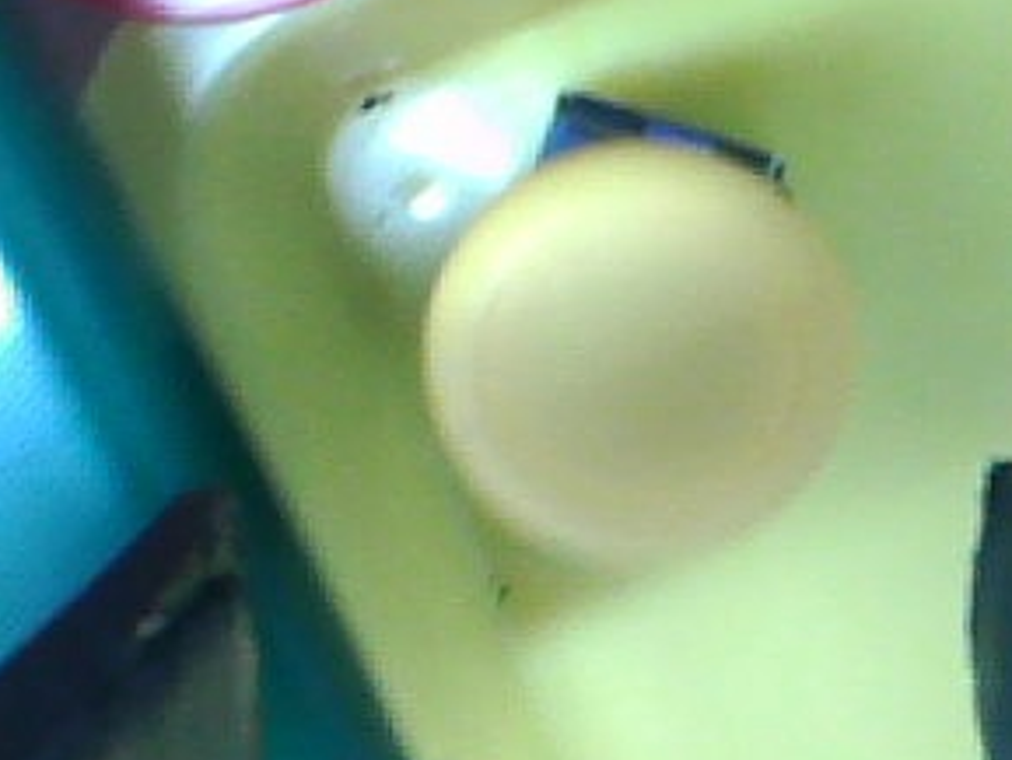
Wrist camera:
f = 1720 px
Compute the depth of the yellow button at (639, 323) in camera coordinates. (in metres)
Around 0.150 metres
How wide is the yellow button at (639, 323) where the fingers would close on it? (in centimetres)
Around 3.7 centimetres
